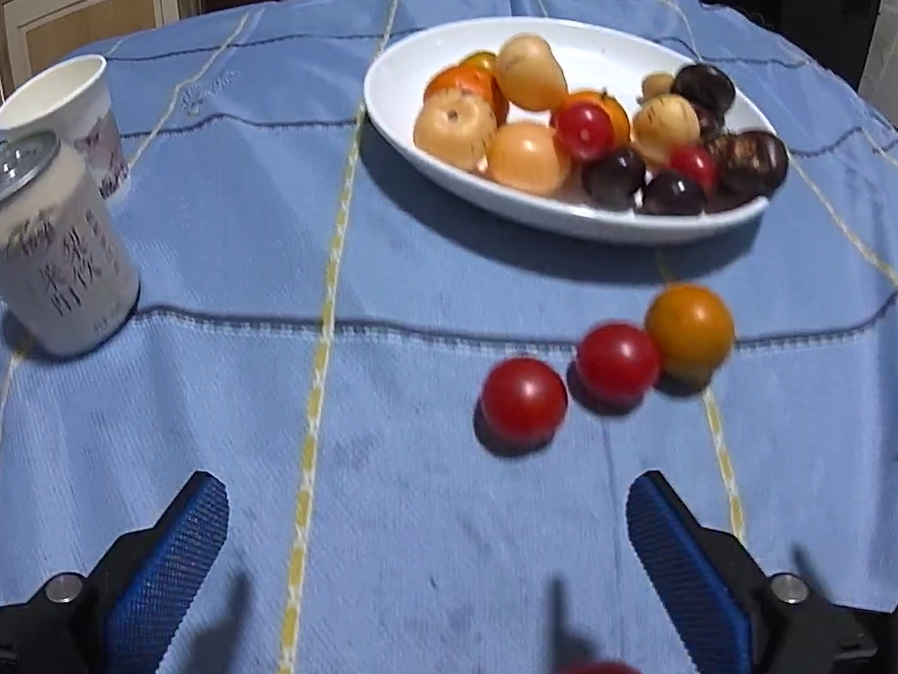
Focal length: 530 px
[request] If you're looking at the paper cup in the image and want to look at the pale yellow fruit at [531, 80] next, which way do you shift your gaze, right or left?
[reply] Right.
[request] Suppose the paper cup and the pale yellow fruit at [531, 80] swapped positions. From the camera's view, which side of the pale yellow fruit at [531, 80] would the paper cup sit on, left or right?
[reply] Right.
